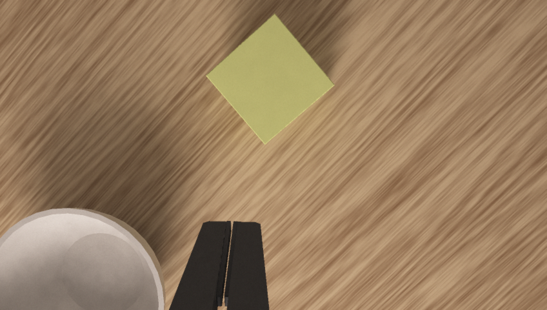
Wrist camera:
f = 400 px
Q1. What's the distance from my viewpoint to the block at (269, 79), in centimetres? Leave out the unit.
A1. 20.0

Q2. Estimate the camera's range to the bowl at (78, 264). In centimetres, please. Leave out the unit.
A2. 26.1

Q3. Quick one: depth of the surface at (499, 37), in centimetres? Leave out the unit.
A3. 23.4

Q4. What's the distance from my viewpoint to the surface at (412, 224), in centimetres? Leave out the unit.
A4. 24.9

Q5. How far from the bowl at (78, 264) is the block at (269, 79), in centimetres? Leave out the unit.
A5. 17.6

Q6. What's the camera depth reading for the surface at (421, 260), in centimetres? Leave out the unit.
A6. 25.1

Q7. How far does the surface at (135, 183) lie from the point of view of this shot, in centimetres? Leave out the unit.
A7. 25.7

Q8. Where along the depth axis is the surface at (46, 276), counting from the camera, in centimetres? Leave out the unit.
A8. 25.7

